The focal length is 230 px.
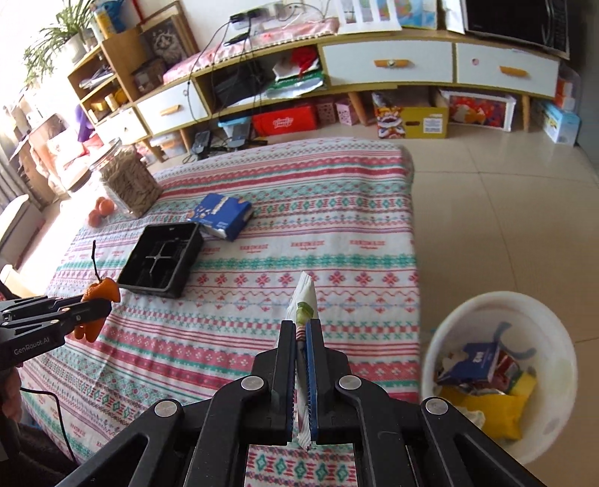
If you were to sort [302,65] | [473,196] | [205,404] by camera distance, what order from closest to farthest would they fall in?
[205,404]
[473,196]
[302,65]

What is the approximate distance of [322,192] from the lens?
36.2 cm

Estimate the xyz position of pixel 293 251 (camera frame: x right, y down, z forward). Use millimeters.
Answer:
(-7, 2, 311)

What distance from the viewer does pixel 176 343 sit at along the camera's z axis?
0.881ft

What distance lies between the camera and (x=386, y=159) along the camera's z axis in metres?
0.385

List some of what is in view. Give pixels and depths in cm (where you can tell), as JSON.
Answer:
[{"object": "white bin", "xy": [501, 371], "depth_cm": 24.0}, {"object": "snack packet", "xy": [304, 304]}]

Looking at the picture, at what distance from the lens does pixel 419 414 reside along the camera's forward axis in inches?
2.45

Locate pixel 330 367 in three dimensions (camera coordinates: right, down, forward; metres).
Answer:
(0.011, 0.041, 0.086)

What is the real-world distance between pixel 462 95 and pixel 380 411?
3.741 feet

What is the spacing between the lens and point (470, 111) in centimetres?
81.3

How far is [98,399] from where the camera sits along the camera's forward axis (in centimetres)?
23.1

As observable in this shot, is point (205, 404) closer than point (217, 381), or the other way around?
point (205, 404)

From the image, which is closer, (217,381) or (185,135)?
(217,381)

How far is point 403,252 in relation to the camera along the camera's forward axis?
0.916ft

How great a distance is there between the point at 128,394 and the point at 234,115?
3.422 ft

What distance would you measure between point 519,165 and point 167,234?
43.13 inches

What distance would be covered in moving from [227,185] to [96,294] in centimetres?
30.0

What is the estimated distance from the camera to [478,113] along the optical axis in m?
0.804
